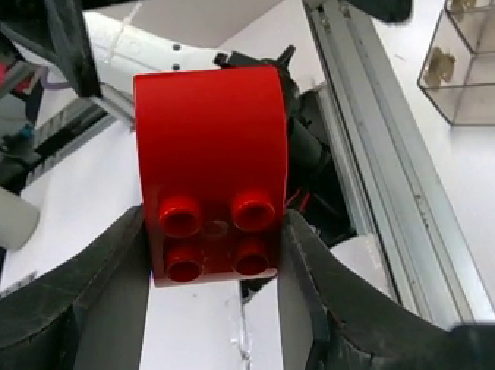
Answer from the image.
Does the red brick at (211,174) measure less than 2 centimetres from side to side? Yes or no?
No
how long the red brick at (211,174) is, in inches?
2.0 inches
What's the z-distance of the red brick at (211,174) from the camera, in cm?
12.3 centimetres
